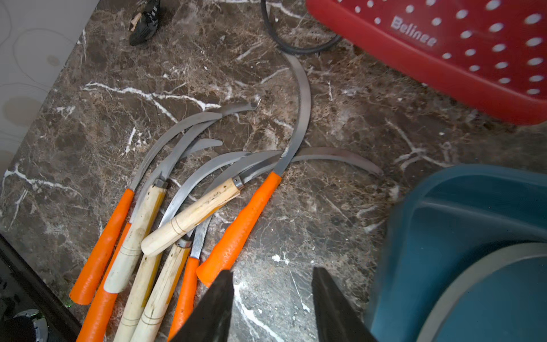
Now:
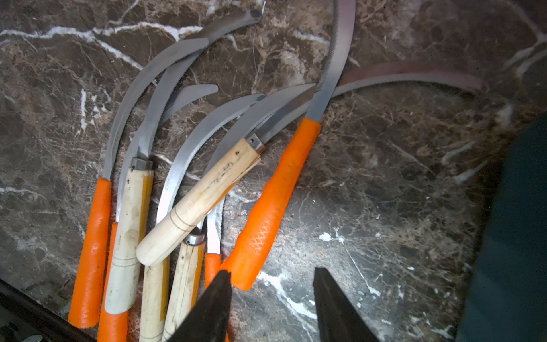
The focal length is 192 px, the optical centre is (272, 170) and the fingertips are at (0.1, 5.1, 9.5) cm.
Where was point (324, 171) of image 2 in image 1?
[281, 209]
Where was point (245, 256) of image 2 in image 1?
[216, 262]
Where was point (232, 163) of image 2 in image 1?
[220, 192]
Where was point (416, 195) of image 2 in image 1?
[339, 237]
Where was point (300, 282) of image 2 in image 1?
[253, 292]
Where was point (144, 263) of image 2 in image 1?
[144, 252]
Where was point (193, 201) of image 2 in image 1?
[189, 213]
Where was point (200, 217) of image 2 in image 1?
[191, 226]
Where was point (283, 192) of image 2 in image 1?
[251, 219]
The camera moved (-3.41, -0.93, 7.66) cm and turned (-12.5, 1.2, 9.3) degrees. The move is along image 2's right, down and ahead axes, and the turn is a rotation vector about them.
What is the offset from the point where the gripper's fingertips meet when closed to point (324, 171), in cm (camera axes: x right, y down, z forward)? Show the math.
Same point in image 1: (281, 209)
Lens distortion: small
Corrected for the turn = (281, 209) rotated by (12.5, -1.2, -9.3) degrees = (280, 165)
Disparity in x = 280 - 324 = -44 px
Pixels from centre = 280 - 272 = 8 px
Depth = (focal length · move right - pixels from centre · move ahead) / disparity = (192 · (-3.41) - 8 · 7.66) / (-44) = (-654.72 - 61.28) / (-44) = -716 / (-44) = 16.3 cm
Right of the camera = (x - centre x) · depth / focal length = (324 - 272) · 16.3 / 192 = 4.4 cm
Down from the camera = (y - centre y) · depth / focal length = (171 - 170) · 16.3 / 192 = 0.1 cm
From the fingertips = (right, down, depth) - fingertips = (4.4, 0.1, 16.3) - (0.1, 5.1, 9.5) = (4.3, -5.0, 6.8) cm
If I closed now, would that point be between the fingertips? no
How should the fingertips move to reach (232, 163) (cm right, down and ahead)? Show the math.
Same point in image 1: (220, 192)
Lens distortion: small
Corrected for the turn = (220, 192) rotated by (12.5, -1.2, -9.3) degrees = (217, 159)
Disparity in x = 217 - 232 = -15 px
Pixels from centre = 217 - 272 = -55 px
Depth = (focal length · move right - pixels from centre · move ahead) / disparity = (192 · (-3.41) - (-55) · 7.66) / (-15) = (-654.72 - (-421.3)) / (-15) = -233.42 / (-15) = 15.6 cm
Right of the camera = (x - centre x) · depth / focal length = (232 - 272) · 15.6 / 192 = -3.2 cm
Down from the camera = (y - centre y) · depth / focal length = (163 - 170) · 15.6 / 192 = -0.6 cm
From the fingertips = (right, down, depth) - fingertips = (-3.2, -0.6, 15.6) - (0.1, 5.1, 9.5) = (-3.3, -5.7, 6.1) cm
If I closed now, would that point be between the fingertips? no
